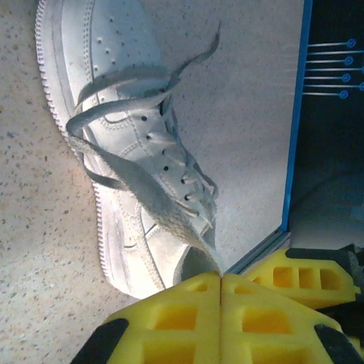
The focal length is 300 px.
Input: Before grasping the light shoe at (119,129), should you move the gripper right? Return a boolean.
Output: false
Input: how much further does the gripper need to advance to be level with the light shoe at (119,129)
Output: ~127 mm
